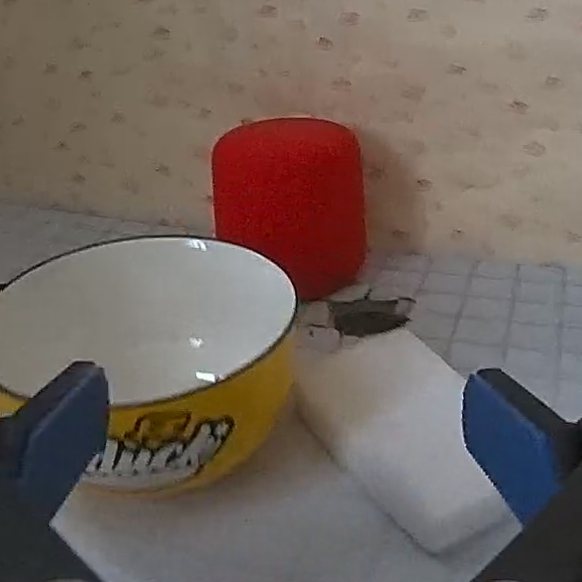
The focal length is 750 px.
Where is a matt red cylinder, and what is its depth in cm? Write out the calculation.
Location: (289, 201)
Edge pixels: (213, 212), (367, 207)
Apparent size = sqrt((367 - 213)^2 + (212 - 207)^2) = 154 px
True size ≈ 7.8 cm
Distance from the camera = focal length * true size / apparent size = 750 * 7.8 / 154 = 38.0 cm
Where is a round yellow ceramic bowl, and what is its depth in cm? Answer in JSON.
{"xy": [143, 371], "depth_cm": 29.0}
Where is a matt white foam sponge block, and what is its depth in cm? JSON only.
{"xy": [403, 436], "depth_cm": 25.4}
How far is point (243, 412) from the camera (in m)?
0.22
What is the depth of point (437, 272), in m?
0.40
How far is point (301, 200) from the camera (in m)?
0.36
